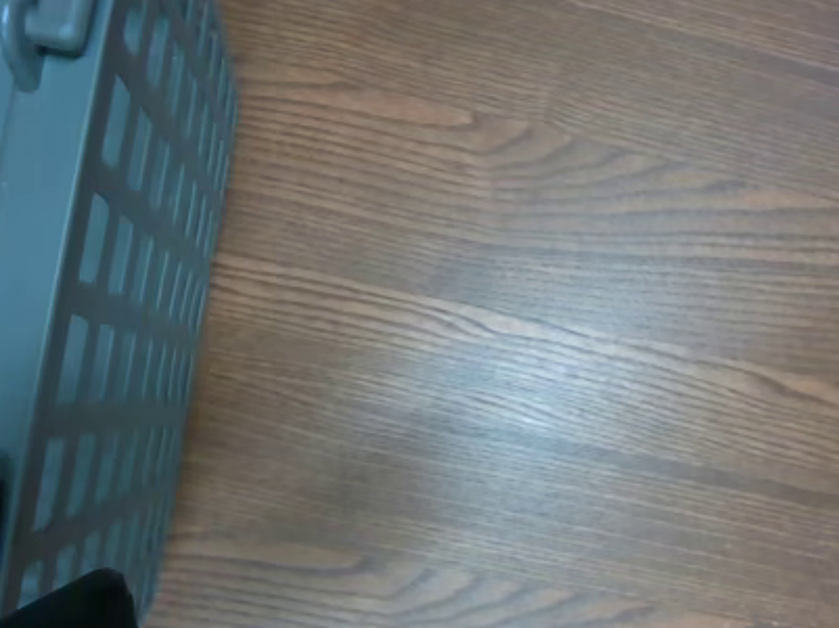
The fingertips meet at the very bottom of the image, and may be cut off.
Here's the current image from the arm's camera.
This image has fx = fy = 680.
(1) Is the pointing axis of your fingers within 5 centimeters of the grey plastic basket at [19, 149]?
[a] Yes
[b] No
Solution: b
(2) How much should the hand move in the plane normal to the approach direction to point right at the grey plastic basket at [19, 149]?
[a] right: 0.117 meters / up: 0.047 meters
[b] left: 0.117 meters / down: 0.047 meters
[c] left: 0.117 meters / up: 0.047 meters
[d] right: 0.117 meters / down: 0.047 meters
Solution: c
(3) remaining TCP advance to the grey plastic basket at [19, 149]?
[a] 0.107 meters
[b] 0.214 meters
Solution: a
